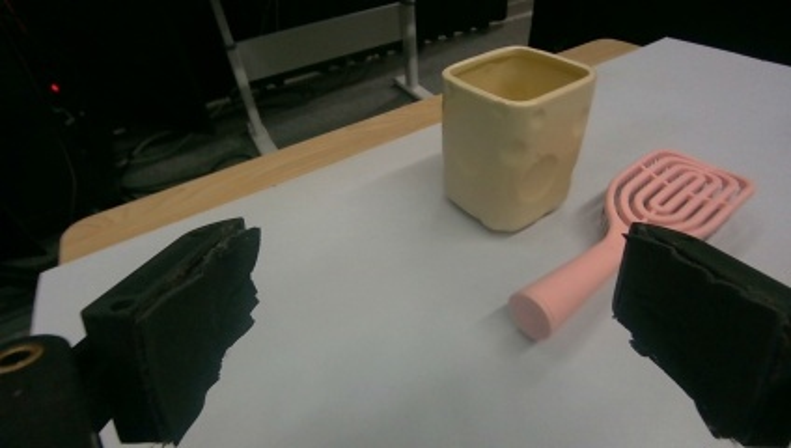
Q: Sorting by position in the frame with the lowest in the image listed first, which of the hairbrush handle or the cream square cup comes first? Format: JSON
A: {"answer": "the hairbrush handle"}
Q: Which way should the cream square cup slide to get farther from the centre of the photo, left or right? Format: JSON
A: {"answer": "right"}
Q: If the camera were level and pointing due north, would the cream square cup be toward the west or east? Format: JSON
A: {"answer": "east"}
